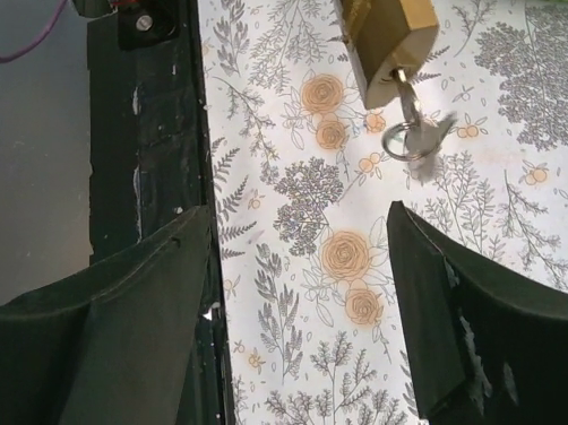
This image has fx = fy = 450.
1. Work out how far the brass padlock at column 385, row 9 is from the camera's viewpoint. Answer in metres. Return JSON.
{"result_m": 0.127}
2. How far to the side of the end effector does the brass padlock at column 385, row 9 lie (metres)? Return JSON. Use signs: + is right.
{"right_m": 0.025}
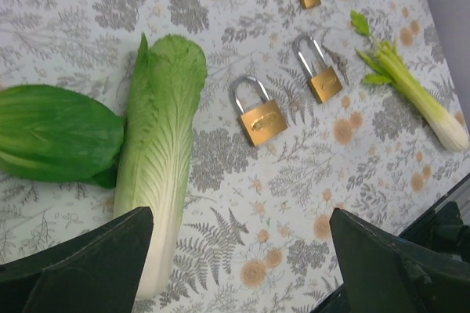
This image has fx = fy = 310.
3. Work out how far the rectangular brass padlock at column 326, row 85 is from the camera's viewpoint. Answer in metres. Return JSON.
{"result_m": 0.513}
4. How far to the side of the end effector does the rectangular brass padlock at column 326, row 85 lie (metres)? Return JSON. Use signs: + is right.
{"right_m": 0.136}
